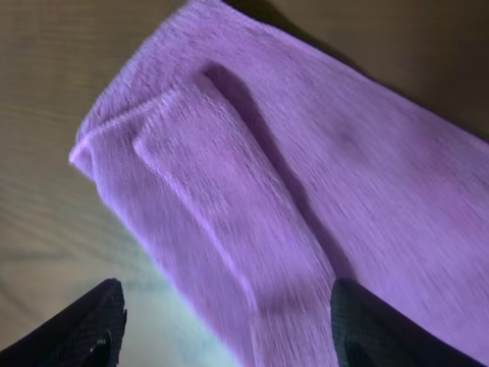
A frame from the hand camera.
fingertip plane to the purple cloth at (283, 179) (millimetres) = 83
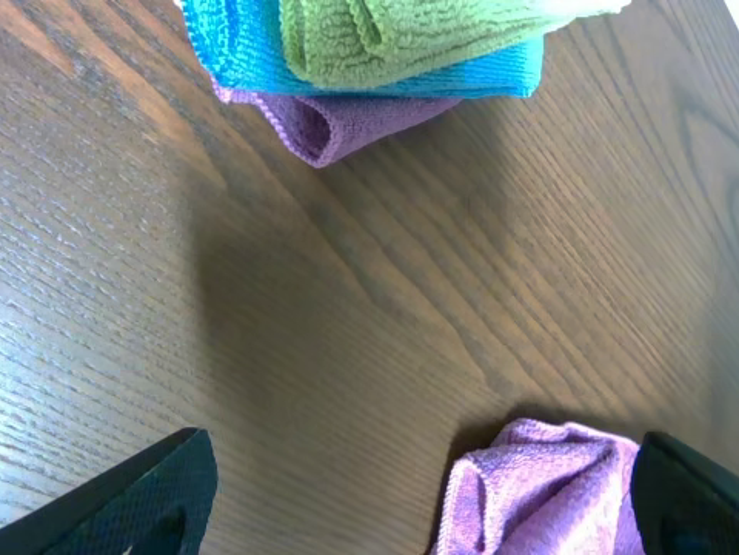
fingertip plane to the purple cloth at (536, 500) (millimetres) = 126
